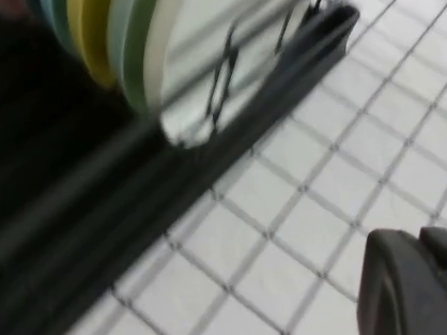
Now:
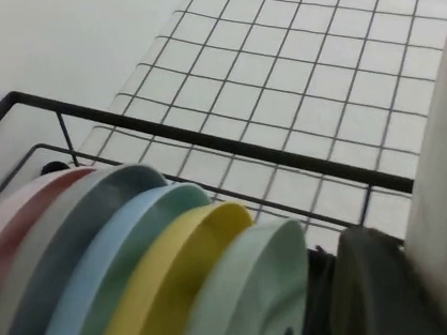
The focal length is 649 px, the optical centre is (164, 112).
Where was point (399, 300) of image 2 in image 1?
on the gripper
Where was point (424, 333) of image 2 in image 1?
on the gripper
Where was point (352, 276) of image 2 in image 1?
on the gripper
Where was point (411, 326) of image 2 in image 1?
on the gripper
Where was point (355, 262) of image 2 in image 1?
on the gripper
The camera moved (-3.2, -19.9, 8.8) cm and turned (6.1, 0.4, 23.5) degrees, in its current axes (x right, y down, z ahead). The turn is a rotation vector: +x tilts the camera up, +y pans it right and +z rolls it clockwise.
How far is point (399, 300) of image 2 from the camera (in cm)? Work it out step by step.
Match in image 1: it moves with the camera, so can't triangulate
Estimated depth ≈ 8.8 cm
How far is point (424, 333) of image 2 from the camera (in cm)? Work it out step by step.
Match in image 1: it moves with the camera, so can't triangulate
Estimated depth ≈ 8.0 cm
